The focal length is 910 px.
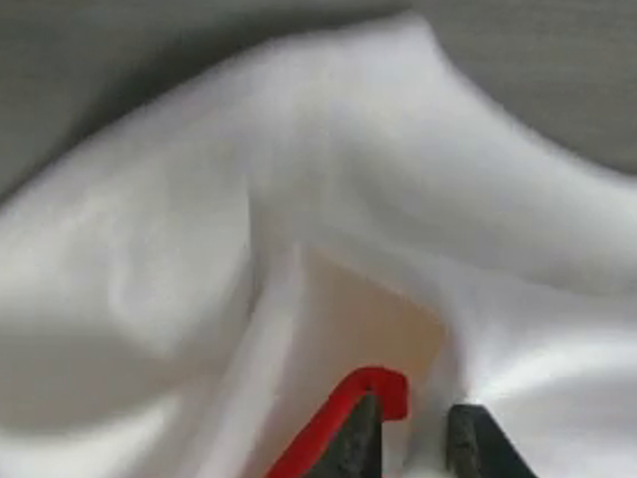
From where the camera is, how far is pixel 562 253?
0.25 m

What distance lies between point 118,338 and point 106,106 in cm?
5.0

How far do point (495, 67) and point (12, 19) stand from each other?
4.27 inches

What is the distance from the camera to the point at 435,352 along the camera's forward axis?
0.18 m

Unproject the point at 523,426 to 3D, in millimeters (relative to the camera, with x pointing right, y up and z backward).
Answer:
(52, -48, -223)

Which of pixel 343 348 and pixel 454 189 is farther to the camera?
pixel 454 189

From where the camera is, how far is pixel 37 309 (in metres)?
0.19

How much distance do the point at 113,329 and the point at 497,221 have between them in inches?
3.99

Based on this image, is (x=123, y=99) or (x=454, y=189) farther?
(x=454, y=189)

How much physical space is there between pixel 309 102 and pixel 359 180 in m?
0.02

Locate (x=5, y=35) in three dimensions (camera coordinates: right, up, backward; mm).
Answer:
(-53, 35, -165)

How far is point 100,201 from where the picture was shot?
183 mm

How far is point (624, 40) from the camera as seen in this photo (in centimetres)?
23.2

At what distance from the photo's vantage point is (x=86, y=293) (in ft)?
0.63

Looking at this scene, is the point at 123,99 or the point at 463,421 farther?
the point at 123,99

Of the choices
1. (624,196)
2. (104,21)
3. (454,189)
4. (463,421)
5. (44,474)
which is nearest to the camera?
(463,421)

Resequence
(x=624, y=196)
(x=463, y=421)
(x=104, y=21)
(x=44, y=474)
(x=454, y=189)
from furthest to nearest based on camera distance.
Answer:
(x=624, y=196) > (x=454, y=189) > (x=44, y=474) > (x=104, y=21) > (x=463, y=421)

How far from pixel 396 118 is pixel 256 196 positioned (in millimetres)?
38

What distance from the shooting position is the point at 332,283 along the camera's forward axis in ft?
0.63

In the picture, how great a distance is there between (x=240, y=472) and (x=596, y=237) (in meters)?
0.13

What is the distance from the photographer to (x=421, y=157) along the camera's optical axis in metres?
0.22

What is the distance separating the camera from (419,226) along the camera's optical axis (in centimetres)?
22.1

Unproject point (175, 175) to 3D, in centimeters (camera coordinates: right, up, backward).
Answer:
(-2.8, 1.2, -18.7)
